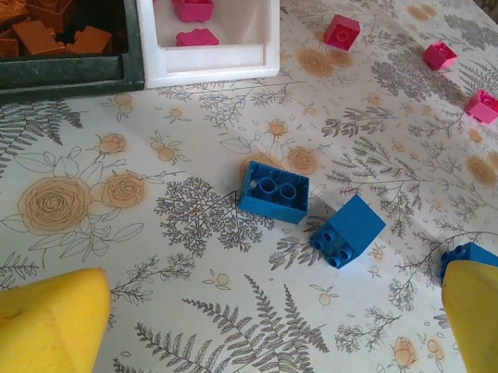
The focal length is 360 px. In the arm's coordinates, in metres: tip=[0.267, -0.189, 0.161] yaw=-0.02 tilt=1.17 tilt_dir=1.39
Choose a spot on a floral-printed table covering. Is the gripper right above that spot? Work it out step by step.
Floral-printed table covering: pixel (120, 183)
Where the gripper would land: (187, 368)
Gap right in the picture ≈ -0.061 m
Gap up in the picture ≈ 0.108 m
Picture right, in the arm's axes = (cos(yaw), sin(yaw)) = (cos(-0.02), sin(-0.02)) = (1.000, -0.020)
Picture up, in the arm's axes = (-sin(yaw), cos(yaw)) = (0.020, 1.000)
Move = gap right · picture right + gap up · picture up = -0.061 · (1.000, -0.020) + 0.108 · (0.020, 1.000) = (-0.059, 0.109) m
Target = tip + move = (0.267, -0.189) + (-0.059, 0.109) = (0.208, -0.080) m
Length of the move = √((-0.059)² + 0.109²) = 0.124 m
Lined up (within 0.02 m)? 0.124 ≥ 0.02, so no
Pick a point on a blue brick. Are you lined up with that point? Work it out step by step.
Blue brick: pixel (346, 234)
Where the gripper would land: (187, 368)
Gap right in the picture ≈ 0.093 m
Gap up in the picture ≈ 0.081 m
Picture right, in the arm's axes = (cos(yaw), sin(yaw)) = (cos(-0.02), sin(-0.02)) = (1.000, -0.020)
Picture up, in the arm's axes = (-sin(yaw), cos(yaw)) = (0.020, 1.000)
Move = gap right · picture right + gap up · picture up = 0.093 · (1.000, -0.020) + 0.081 · (0.020, 1.000) = (0.095, 0.079) m
Target = tip + move = (0.267, -0.189) + (0.095, 0.079) = (0.362, -0.110) m
Length of the move = √(0.095² + 0.079²) = 0.124 m
Lined up (within 0.02 m)? 0.124 ≥ 0.02, so no
